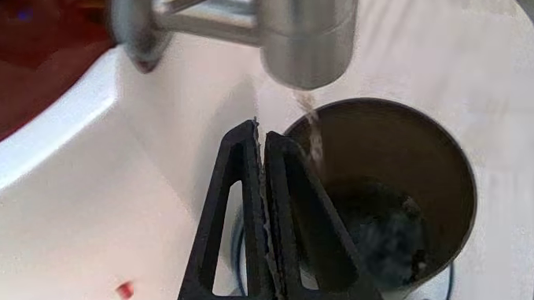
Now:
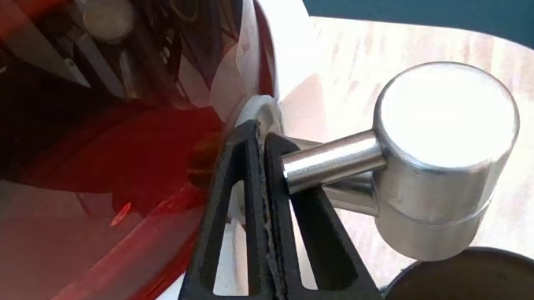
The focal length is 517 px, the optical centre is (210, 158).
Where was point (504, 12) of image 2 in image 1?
out of view
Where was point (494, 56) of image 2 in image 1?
out of view
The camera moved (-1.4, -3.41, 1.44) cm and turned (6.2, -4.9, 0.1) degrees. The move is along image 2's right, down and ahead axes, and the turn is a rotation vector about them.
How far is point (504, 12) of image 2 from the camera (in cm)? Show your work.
Match in image 1: out of view, so can't triangulate
Depth by eye ≈ 80.9 cm
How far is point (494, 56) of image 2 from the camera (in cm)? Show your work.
Match in image 1: out of view, so can't triangulate
Depth by eye ≈ 40.5 cm
